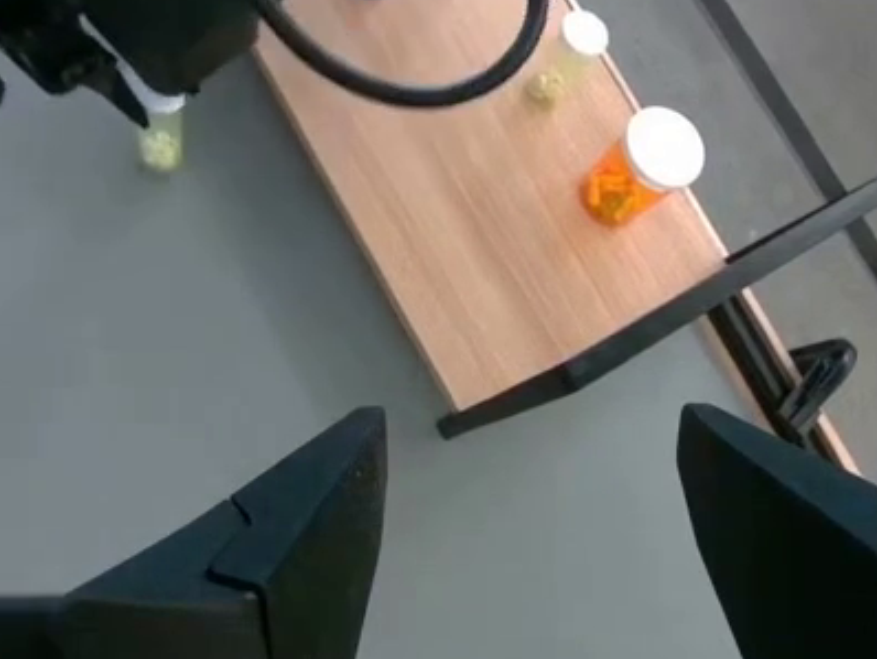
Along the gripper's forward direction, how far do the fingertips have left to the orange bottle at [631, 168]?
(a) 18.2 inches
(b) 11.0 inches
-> b
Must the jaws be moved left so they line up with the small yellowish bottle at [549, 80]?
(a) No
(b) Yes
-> a
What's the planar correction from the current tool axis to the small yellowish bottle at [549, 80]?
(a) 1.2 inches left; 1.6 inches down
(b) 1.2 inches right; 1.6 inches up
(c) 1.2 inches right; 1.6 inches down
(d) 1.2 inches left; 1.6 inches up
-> b
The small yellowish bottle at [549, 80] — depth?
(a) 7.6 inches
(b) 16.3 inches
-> b
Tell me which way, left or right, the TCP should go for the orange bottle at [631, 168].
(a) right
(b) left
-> a
